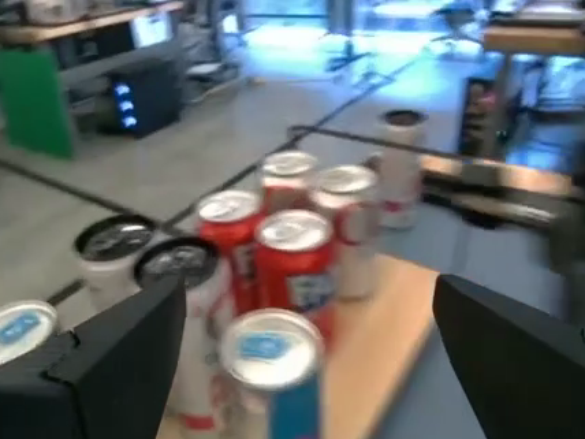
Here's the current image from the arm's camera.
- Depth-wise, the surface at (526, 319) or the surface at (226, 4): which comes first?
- Comparing how far the surface at (526, 319) and the surface at (226, 4) are from the camera, the nearer is the surface at (526, 319).
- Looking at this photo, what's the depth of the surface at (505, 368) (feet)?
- In camera coordinates, the surface at (505, 368) has a depth of 0.3ft.
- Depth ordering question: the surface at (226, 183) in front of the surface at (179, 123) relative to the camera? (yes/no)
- Yes.
